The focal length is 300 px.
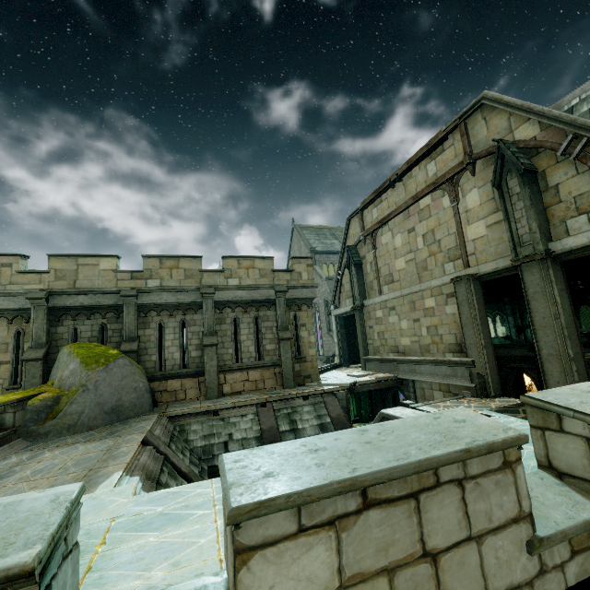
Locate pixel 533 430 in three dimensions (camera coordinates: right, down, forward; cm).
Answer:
(270, 153, 334)

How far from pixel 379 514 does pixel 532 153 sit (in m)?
11.5

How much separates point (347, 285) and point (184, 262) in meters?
11.2

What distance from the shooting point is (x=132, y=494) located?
4.63m

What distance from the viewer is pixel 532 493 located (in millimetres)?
2908

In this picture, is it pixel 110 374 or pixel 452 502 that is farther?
pixel 110 374

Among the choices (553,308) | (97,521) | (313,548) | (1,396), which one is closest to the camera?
(313,548)

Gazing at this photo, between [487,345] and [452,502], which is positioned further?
[487,345]

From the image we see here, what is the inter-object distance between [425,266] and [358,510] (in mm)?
13182

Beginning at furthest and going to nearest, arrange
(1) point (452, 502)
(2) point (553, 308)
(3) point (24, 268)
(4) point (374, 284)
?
(4) point (374, 284)
(3) point (24, 268)
(2) point (553, 308)
(1) point (452, 502)

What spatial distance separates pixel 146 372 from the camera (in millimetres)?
12531

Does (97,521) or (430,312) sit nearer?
(97,521)

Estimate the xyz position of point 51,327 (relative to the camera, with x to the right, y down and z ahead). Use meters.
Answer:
(-9.85, 1.32, 11.91)

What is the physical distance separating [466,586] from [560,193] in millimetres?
10405

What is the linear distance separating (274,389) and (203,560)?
11.0 meters

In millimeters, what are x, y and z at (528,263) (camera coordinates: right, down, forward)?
(7043, -959, 8891)

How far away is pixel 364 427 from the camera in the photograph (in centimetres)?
272

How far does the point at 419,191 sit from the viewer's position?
1352 cm

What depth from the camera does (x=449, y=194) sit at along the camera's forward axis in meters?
12.2

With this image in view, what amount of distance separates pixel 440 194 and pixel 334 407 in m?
10.2

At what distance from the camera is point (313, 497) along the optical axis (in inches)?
74.2

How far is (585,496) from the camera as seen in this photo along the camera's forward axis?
2.85 m

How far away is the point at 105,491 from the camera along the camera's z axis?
189 inches
